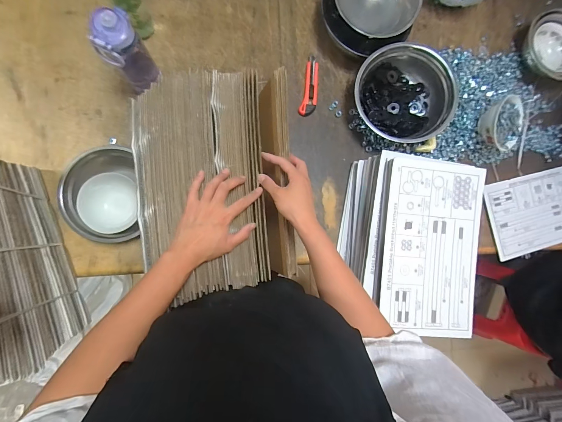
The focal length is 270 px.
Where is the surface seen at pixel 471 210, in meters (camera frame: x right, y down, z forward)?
(0.432, -0.002, 0.615)

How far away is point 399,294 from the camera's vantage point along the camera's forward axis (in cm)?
59.6

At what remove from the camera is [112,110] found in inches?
26.43

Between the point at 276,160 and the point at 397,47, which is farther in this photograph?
the point at 397,47

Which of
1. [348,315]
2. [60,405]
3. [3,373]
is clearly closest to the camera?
[60,405]

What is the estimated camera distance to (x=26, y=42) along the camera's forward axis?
0.660 metres

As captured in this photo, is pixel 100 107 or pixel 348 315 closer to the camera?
pixel 348 315

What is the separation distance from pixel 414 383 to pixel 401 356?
54mm

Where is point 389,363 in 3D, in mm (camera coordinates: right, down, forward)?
(122, 172, 306)

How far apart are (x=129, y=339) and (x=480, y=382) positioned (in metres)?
2.228

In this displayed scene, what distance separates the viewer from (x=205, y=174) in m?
0.469

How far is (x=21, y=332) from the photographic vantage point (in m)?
0.464

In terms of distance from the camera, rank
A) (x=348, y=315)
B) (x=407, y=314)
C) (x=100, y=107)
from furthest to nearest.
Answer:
(x=100, y=107) > (x=407, y=314) > (x=348, y=315)

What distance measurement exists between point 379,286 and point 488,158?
0.545 m

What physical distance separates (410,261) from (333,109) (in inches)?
17.33

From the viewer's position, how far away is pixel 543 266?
38.21 inches

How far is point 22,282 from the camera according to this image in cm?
48.8

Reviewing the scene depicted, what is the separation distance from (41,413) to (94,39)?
557mm

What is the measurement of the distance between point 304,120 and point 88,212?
22.41 inches

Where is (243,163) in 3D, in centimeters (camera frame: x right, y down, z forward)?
(-6.6, -8.5, 48.0)

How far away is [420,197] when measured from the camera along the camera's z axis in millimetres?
605

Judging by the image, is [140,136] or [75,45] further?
[75,45]

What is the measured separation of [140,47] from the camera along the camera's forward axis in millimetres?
590
